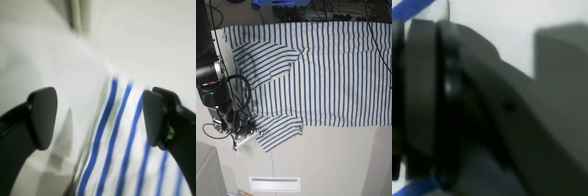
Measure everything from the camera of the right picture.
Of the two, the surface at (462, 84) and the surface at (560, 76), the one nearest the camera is the surface at (462, 84).
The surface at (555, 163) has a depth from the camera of 72 millimeters.
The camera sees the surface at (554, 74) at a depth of 126 millimeters.
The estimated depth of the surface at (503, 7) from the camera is 124 millimeters.
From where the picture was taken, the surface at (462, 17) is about 126 millimeters away.
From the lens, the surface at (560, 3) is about 121 millimeters away.
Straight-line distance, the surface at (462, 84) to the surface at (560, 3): 49 millimeters.
